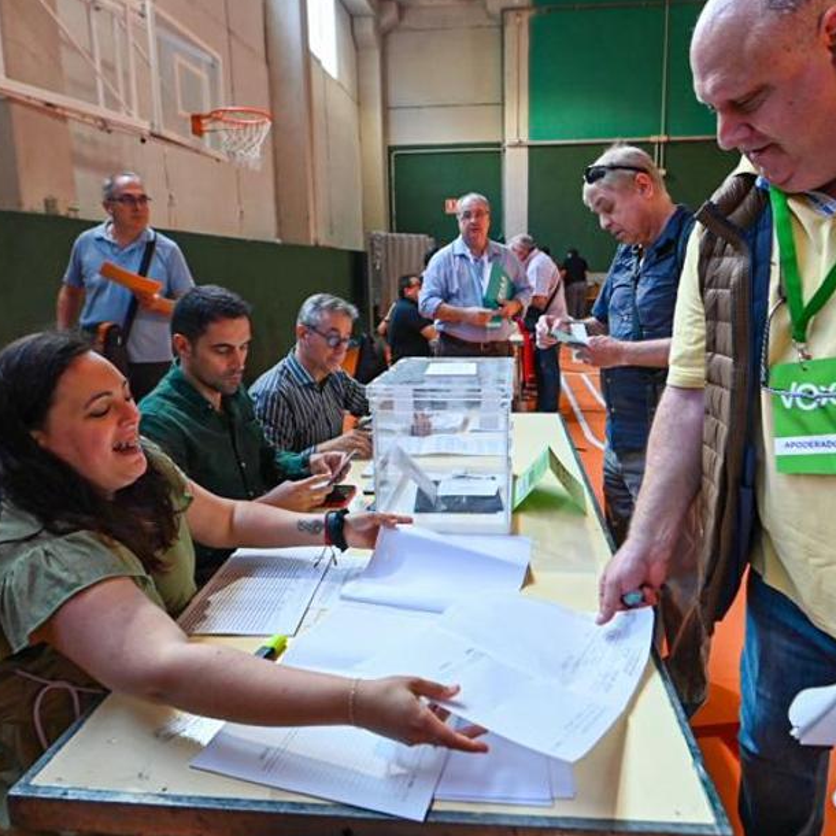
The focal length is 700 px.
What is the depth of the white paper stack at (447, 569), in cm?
125.0
